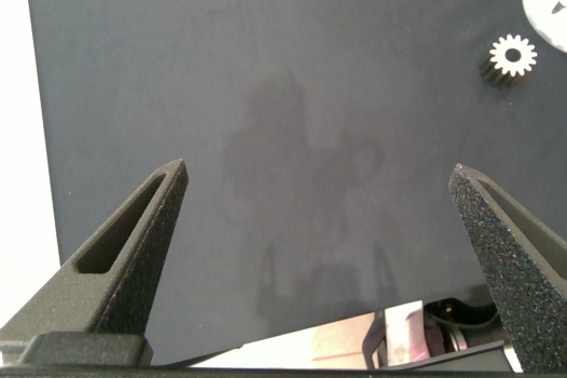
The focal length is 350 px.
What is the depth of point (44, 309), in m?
0.067
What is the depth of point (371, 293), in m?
0.328
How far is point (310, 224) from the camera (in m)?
0.344
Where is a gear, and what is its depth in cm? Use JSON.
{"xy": [511, 55], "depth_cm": 33.6}
